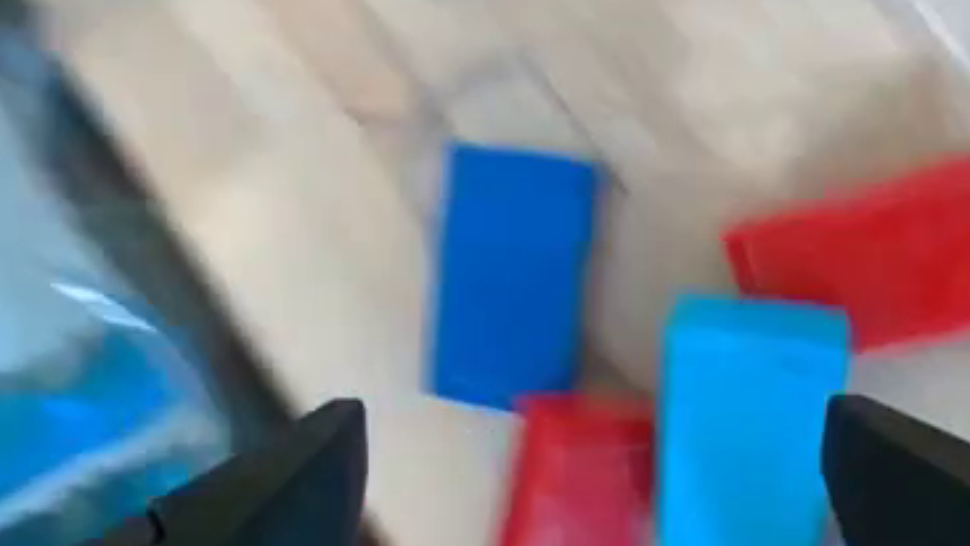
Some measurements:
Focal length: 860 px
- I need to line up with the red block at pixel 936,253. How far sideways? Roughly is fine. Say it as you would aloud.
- seven centimetres to the right
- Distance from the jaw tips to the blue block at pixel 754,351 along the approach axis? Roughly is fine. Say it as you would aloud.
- six centimetres
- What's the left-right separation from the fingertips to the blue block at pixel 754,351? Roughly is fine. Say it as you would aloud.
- three centimetres to the right
